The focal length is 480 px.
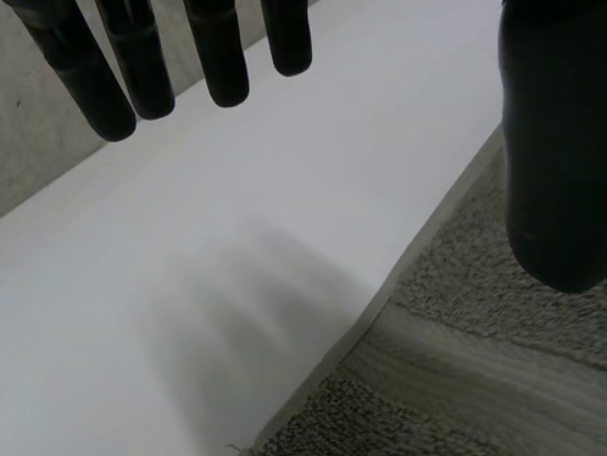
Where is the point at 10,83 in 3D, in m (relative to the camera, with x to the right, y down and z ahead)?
(-0.342, -0.168, 0.534)

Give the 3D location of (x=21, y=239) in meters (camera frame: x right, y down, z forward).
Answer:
(-0.302, 0.013, 0.499)

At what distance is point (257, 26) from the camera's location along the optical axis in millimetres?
685

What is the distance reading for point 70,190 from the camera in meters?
0.54

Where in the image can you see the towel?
(478,401)

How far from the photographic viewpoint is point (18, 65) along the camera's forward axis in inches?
20.98

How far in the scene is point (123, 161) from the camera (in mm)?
552

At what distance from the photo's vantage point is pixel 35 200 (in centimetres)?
55.5

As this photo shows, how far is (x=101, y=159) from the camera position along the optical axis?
57.7 centimetres

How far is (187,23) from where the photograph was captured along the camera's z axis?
622mm

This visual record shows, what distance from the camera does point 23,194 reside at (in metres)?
0.58
